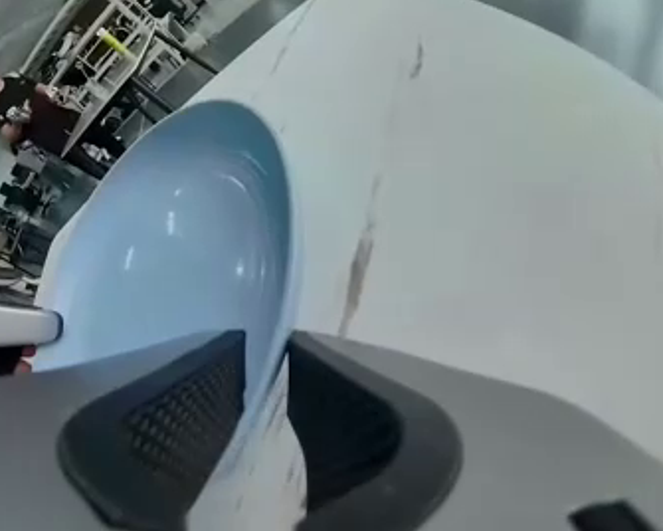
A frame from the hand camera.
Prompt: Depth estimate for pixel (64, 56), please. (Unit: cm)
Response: ~205.8 cm

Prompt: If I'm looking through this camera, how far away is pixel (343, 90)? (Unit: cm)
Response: ~19.4 cm

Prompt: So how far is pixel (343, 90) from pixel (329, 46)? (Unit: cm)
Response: ~7.1 cm

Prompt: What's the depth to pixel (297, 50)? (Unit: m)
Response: ~0.243 m

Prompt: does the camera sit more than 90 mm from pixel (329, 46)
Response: yes

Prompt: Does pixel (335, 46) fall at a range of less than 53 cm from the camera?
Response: yes

